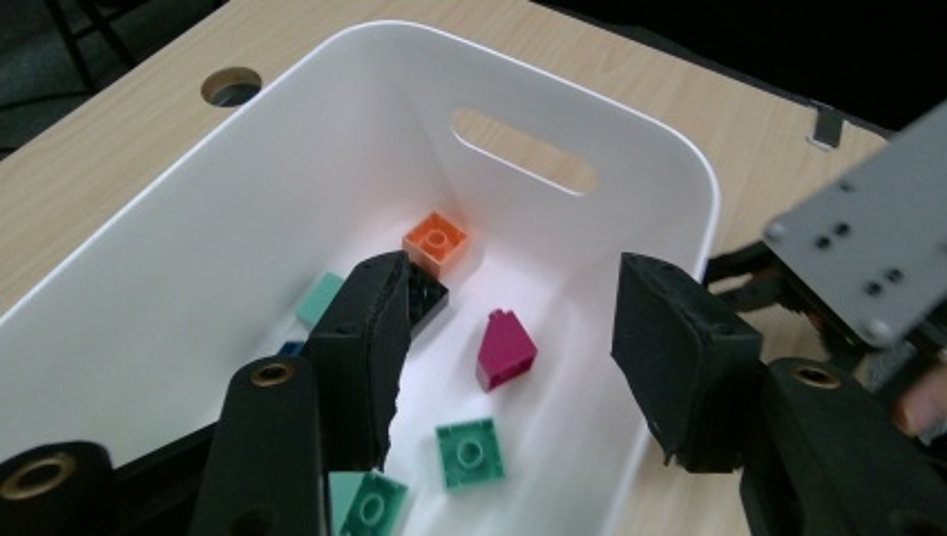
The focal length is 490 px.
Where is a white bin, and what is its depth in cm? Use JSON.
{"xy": [293, 195], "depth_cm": 24.2}
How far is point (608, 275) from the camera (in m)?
0.278
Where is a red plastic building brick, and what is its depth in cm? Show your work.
Pixel: (508, 349)
Edge pixels: (487, 324), (513, 376)
Apparent span = sqrt((513 - 487)^2 + (376 - 324)^2) = 58 px
Actual span: about 3.3 cm
Depth = focal length * actual span / apparent span = 490 * 3.3 / 58 = 27.9 cm
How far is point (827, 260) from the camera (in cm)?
17.0
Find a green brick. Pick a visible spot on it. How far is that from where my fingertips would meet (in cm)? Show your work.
Where the fingertips would meet: pixel (514, 300), depth: about 11.4 cm
Green brick: pixel (472, 461), depth: about 25.2 cm
Ahead = object depth - fingertip depth = 25.2 - 11.4 = 13.8 cm
Right of the fingertips: about -1.0 cm
Down from the fingertips: about 9.3 cm
Distance = sqrt(ahead^2 + right^2 + down^2) = sqrt(13.8^2 + (-1.0)^2 + 9.3^2) = 16.7 cm
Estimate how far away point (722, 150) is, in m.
0.398
